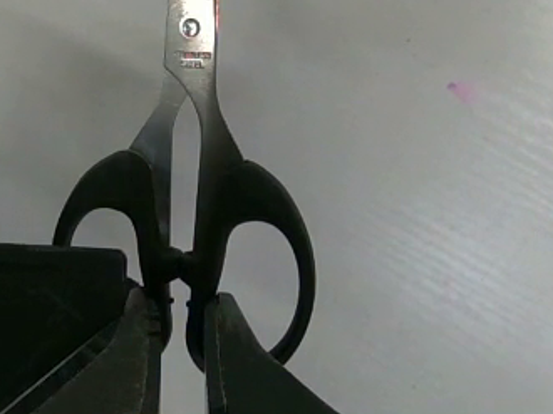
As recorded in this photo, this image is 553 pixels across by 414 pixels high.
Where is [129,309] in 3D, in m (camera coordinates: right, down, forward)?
(-0.029, 0.020, 0.127)

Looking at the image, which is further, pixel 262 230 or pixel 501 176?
pixel 262 230

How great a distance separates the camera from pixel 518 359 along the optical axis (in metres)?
0.239

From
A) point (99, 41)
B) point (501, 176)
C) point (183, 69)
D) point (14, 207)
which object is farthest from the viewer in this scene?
point (14, 207)

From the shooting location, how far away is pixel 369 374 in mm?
259

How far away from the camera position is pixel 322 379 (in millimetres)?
267

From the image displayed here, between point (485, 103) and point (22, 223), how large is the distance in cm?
19.9

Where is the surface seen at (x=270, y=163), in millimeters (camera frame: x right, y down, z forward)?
(-3, -16, 242)

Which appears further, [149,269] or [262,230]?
[262,230]

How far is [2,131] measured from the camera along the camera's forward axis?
274mm

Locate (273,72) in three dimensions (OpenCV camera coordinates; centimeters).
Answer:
(-0.1, -4.6, 22.9)

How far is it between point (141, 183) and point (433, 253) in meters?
0.131

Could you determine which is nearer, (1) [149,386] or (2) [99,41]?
(1) [149,386]

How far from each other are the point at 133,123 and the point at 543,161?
144 mm

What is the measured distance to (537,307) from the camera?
0.756ft

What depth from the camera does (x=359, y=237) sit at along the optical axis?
0.241 m

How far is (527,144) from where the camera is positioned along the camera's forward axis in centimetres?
21.3

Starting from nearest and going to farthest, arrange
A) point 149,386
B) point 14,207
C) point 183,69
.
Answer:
point 149,386 → point 183,69 → point 14,207

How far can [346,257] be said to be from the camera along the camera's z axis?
0.245 metres

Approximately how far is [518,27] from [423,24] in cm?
2.7

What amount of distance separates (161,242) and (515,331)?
14.8 cm

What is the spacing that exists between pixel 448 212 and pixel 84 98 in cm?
14.3

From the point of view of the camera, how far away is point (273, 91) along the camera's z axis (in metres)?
0.231
